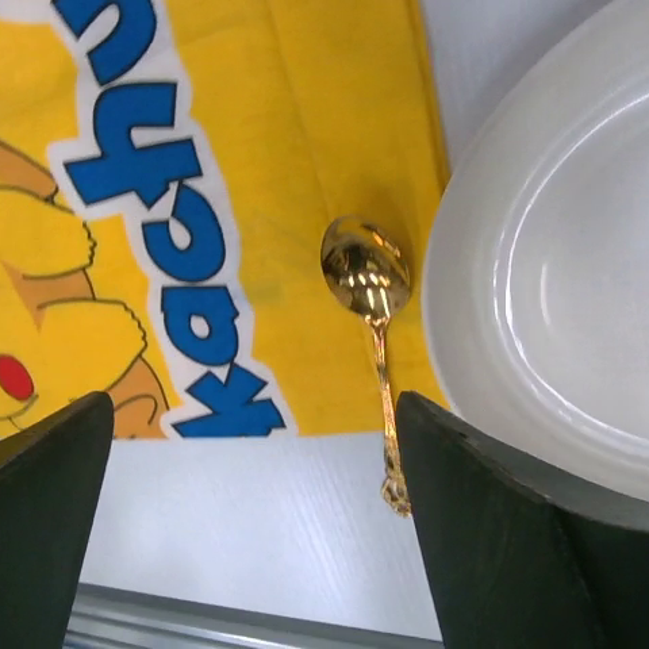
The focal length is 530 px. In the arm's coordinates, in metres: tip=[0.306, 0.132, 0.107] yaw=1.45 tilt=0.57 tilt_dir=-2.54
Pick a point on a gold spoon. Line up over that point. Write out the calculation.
Gold spoon: at (372, 291)
Spot straight below the gripper: (332, 298)
Error right in the image ≈ 0.016 m
Error up in the image ≈ 0.007 m
Image right, in the arm's axes = (cos(yaw), sin(yaw)) = (cos(1.45), sin(1.45)) = (0.121, 0.993)
Image up, in the arm's axes = (-sin(yaw), cos(yaw)) = (-0.993, 0.121)
Move = error right × image right + error up × image up = 0.016 × (0.121, 0.993) + 0.007 × (-0.993, 0.121) = (-0.005, 0.017) m
Goal = tip + move = (0.306, 0.132) + (-0.005, 0.017) = (0.301, 0.149) m
Length of the move = √((-0.005)² + 0.017²) = 0.018 m
Lined up to begin with (within 0.02 m)? 0.018 < 0.02, so yes
